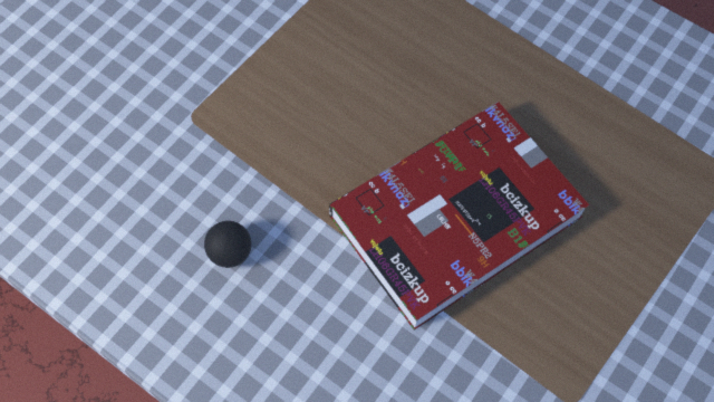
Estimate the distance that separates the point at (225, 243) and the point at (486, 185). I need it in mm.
234 millimetres
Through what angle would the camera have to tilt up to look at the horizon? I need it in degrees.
64°
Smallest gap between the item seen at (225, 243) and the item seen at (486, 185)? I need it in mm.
74 millimetres
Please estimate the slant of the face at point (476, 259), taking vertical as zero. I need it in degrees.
90°
